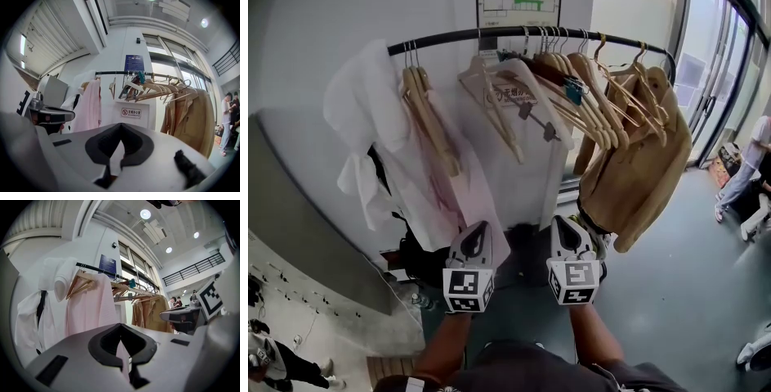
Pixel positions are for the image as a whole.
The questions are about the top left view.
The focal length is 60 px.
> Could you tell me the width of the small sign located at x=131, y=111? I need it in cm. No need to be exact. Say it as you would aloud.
eleven centimetres
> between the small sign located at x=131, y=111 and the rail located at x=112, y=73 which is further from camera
the small sign
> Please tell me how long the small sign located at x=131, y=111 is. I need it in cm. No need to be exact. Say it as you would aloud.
twenty-five centimetres
